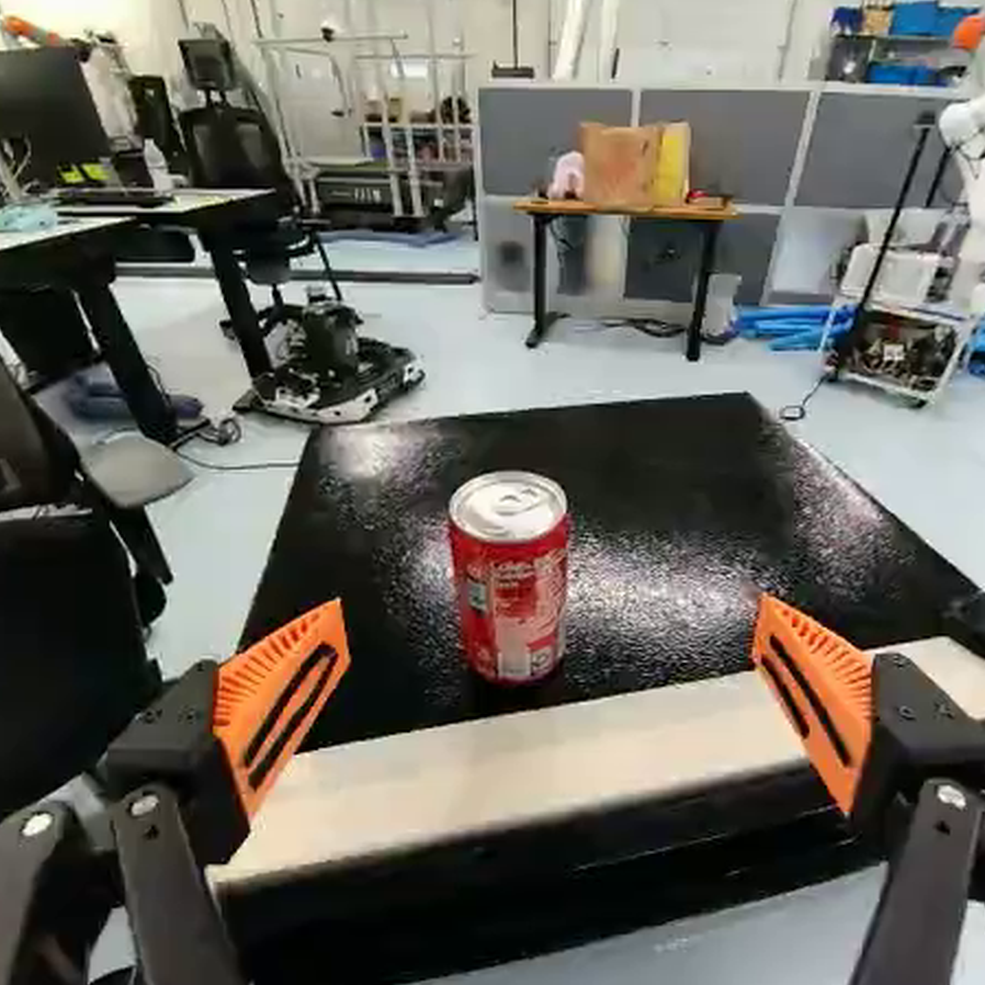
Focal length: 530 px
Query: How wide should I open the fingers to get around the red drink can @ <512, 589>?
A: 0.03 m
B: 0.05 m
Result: B
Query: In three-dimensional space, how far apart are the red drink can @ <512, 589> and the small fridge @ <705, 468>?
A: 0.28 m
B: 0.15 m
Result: A
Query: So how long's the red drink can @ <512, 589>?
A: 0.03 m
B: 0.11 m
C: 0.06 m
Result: B
